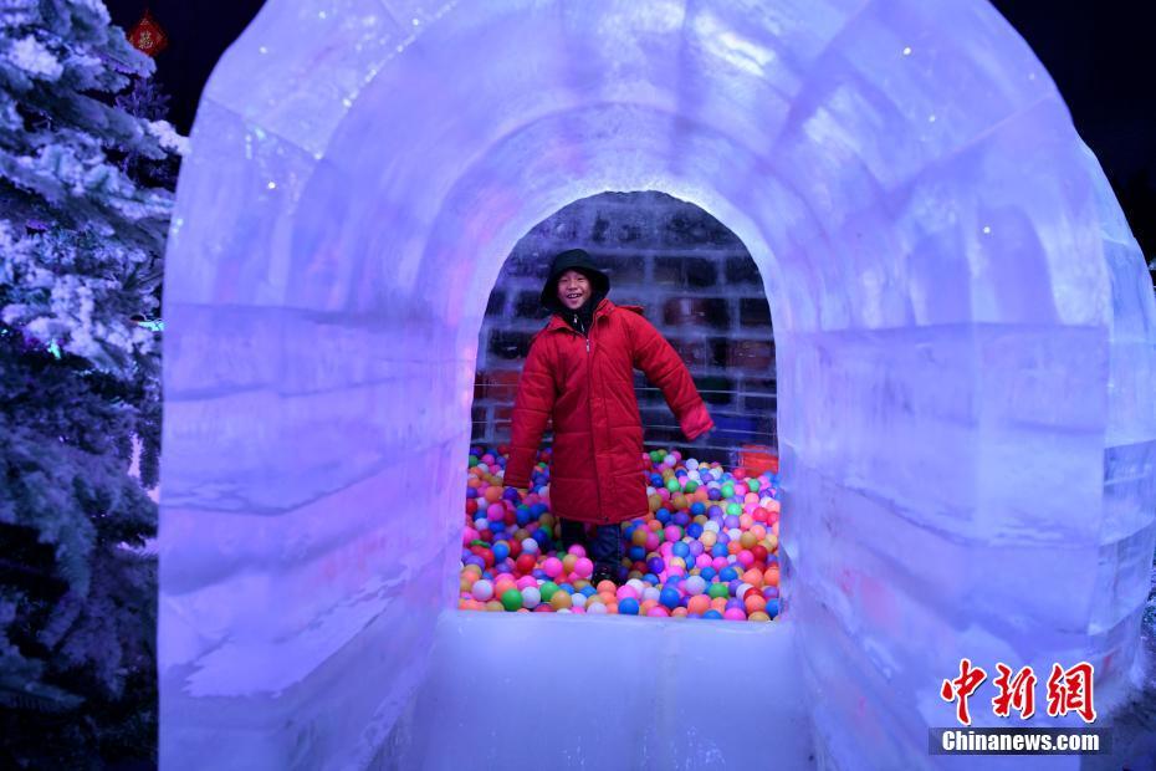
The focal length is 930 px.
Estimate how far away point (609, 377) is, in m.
3.511
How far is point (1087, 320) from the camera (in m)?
1.557
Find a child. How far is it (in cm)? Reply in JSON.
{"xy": [594, 406], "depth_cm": 348.7}
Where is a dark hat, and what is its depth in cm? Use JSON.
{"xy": [573, 264], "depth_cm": 347.7}
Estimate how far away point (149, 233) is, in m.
2.153
